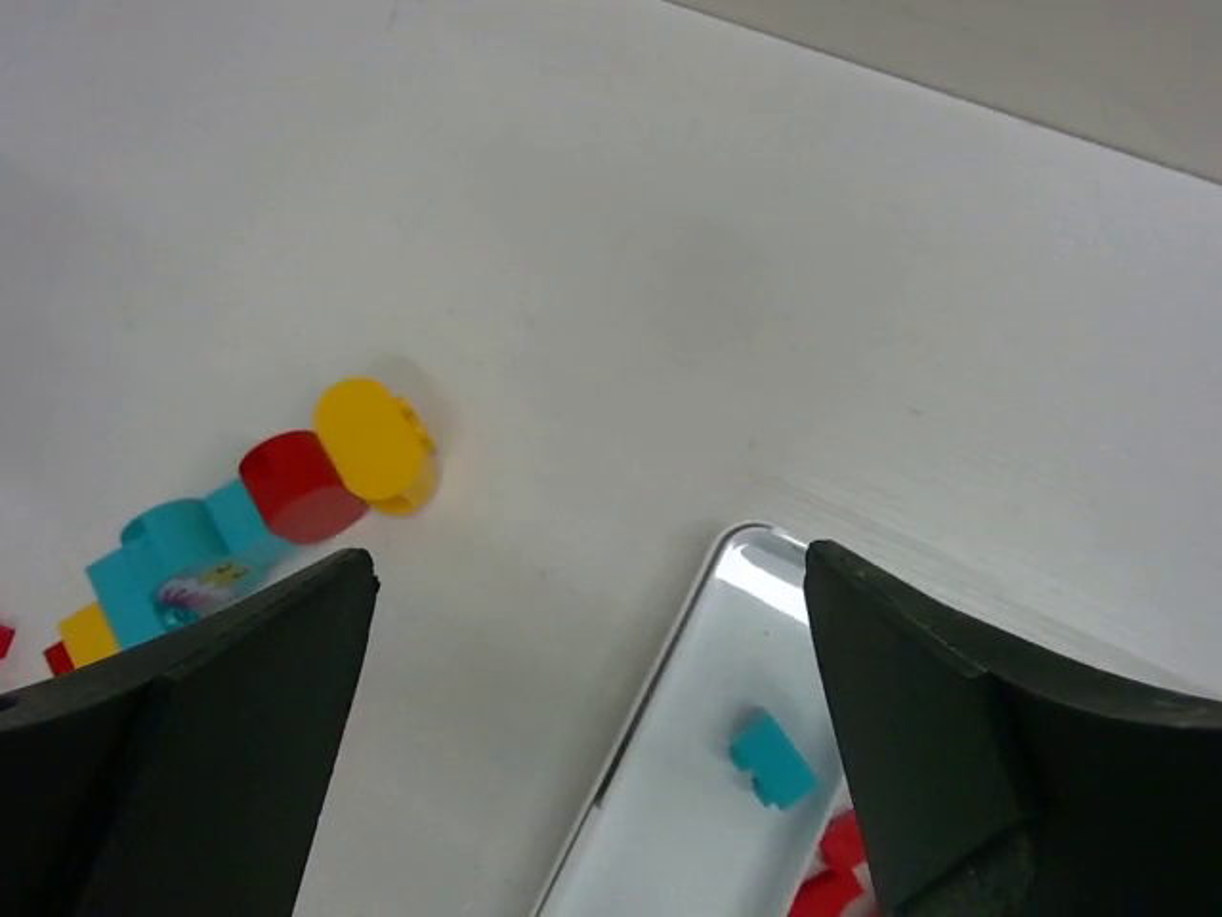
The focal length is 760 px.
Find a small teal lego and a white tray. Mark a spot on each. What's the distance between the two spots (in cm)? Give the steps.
Small teal lego: pixel (760, 749), depth ≈ 29.5 cm
White tray: pixel (673, 839), depth ≈ 32.1 cm
Gap in the image plane ≈ 5.8 cm
Depth gap = 32.1 - 29.5 = 2.6 cm
Distance = √(gap in the image plane² + depth gap²) = √(5.8² + 2.6²) = 6.4 cm
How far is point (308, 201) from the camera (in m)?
0.419
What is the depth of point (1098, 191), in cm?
35.6
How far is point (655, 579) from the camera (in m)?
0.351
